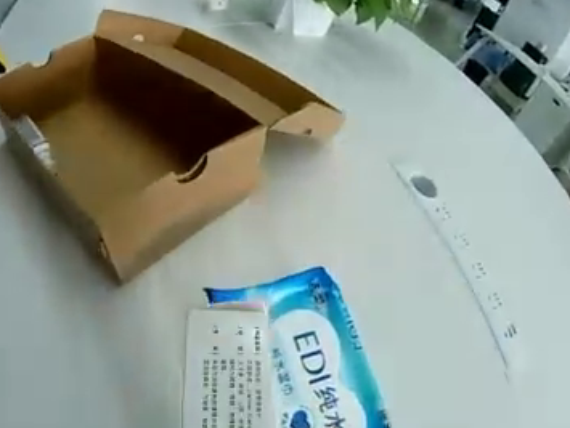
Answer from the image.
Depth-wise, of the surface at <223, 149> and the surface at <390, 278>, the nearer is the surface at <223, 149>.
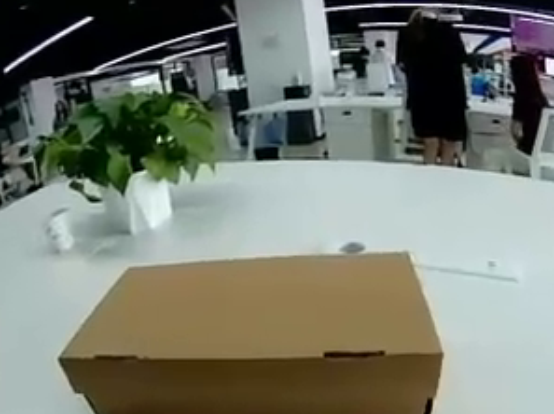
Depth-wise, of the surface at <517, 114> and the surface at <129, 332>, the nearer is the surface at <129, 332>.
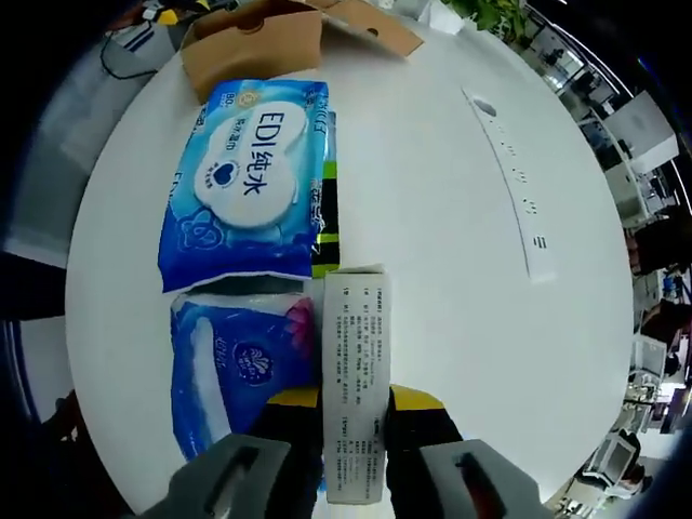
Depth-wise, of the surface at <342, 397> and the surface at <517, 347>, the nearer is the surface at <342, 397>.
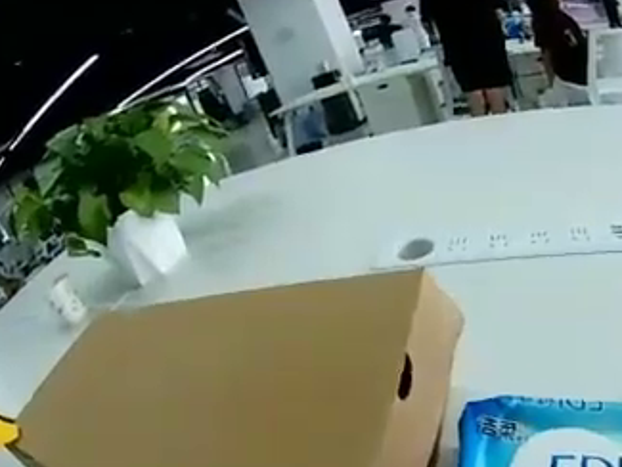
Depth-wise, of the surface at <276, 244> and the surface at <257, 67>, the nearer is the surface at <276, 244>.
